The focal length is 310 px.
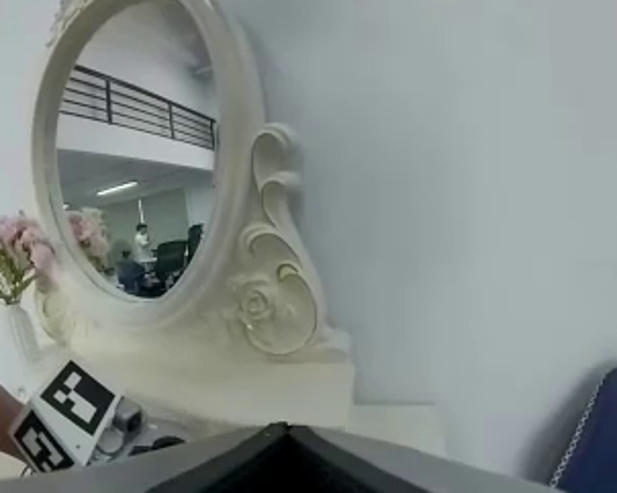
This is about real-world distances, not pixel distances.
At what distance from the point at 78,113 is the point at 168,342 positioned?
50.2 cm

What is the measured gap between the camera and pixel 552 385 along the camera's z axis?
0.395 meters

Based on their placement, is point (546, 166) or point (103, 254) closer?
point (546, 166)

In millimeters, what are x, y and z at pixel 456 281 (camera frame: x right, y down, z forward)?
(204, 45, 404)

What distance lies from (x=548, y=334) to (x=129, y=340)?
69.5 centimetres

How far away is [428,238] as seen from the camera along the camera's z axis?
0.404 metres

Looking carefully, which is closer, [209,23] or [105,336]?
[209,23]

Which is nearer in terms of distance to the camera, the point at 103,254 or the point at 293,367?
the point at 293,367

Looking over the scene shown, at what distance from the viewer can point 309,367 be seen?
0.414 m

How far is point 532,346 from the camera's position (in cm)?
39.6

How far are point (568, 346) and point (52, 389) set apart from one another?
63.6 cm

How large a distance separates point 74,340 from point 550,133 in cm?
91.9

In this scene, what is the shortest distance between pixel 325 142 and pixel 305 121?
40 millimetres

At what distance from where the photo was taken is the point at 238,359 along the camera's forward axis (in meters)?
0.436

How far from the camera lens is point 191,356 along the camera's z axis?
457mm

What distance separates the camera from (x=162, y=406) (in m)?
0.352

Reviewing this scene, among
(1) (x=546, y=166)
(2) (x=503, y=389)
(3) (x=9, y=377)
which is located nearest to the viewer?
(1) (x=546, y=166)

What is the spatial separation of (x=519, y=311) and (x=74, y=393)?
1.748 feet

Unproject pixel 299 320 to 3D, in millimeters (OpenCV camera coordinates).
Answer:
(-12, 99, 408)

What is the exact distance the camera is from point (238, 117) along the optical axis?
0.387 metres

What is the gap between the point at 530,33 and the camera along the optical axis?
0.344m

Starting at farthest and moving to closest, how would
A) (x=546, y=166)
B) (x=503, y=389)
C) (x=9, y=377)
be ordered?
(x=9, y=377) → (x=503, y=389) → (x=546, y=166)

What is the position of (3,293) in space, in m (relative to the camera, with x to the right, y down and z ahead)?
(-0.607, 0.080, 0.451)
